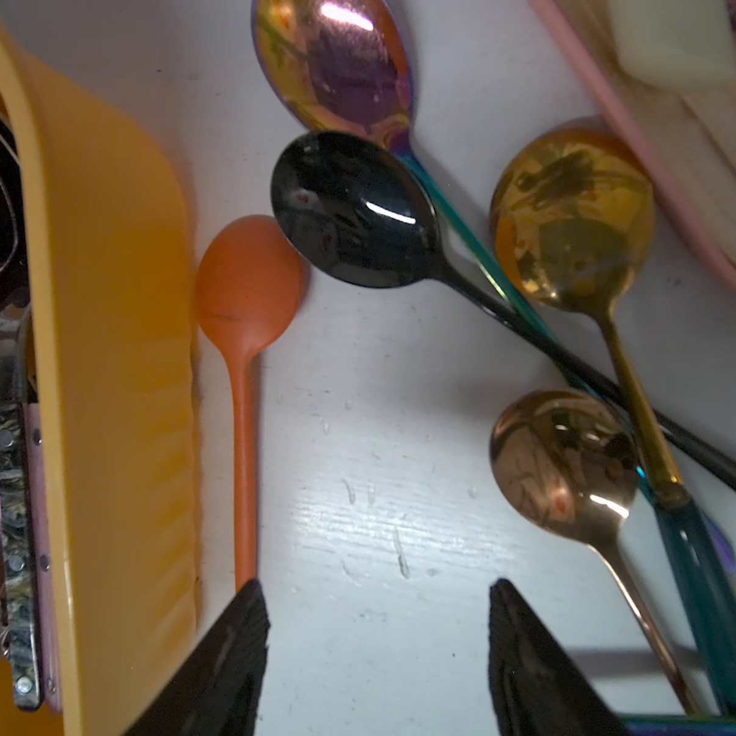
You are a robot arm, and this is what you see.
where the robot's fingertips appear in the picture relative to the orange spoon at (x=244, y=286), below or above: Below
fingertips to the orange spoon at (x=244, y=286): Left: 4.2 centimeters, then up: 4.9 centimeters, then forward: 7.0 centimeters
